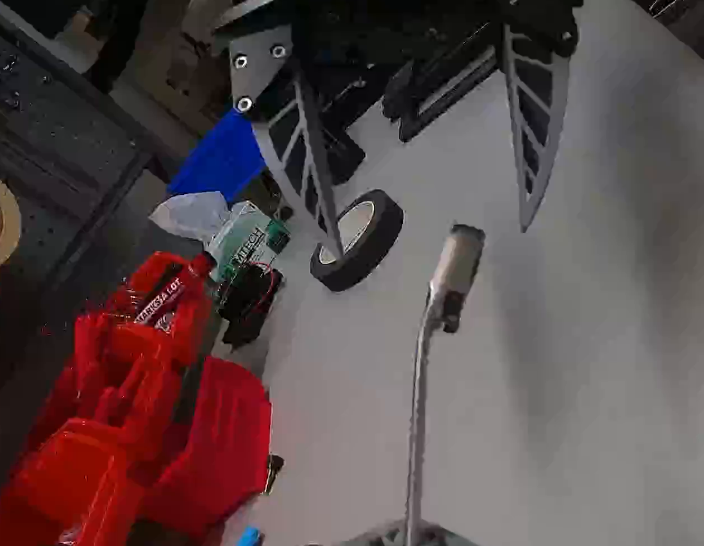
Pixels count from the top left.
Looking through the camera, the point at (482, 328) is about 14in away.
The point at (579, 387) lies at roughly 10in from the camera.
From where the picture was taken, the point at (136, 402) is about 17in away.
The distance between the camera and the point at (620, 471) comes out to 8in.
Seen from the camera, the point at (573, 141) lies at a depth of 16in.
